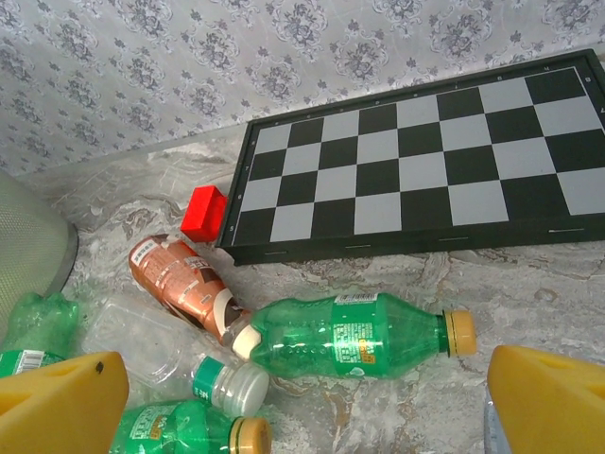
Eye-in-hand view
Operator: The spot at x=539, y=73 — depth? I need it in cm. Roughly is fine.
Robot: 34 cm.
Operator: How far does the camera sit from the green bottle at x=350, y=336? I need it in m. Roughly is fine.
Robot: 0.25 m.
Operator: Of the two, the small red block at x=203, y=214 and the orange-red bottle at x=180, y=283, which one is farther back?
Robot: The small red block.
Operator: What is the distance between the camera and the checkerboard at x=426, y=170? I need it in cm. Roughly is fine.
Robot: 33 cm.
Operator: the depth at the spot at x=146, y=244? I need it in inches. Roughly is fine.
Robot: 14 in.
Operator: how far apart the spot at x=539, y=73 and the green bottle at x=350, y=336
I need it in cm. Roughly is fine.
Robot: 30 cm.
